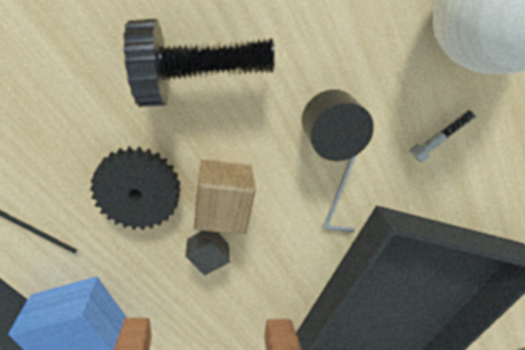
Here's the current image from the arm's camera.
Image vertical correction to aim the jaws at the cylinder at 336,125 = Up
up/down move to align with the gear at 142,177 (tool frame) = 0.6 inches up
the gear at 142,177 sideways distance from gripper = 1.5 inches left
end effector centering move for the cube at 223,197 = 0.3 inches right and 0.6 inches up
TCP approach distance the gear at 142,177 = 3.5 inches
